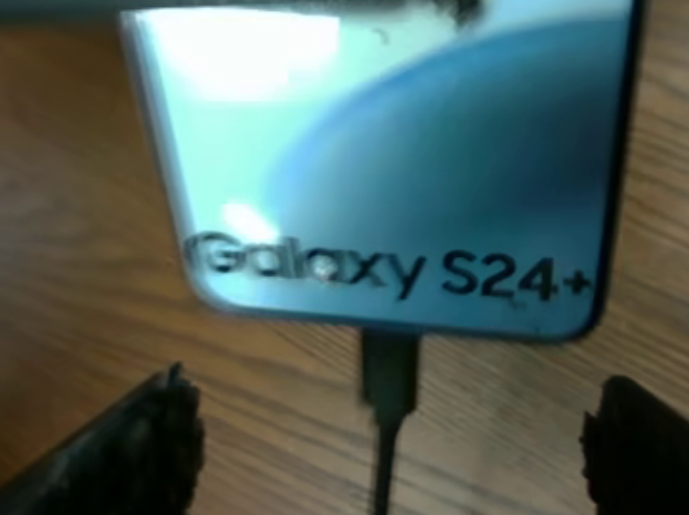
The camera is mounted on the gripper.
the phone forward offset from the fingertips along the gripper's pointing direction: 1.6 centimetres
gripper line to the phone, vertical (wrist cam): 3.7 centimetres up
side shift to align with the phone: 0.2 centimetres to the left
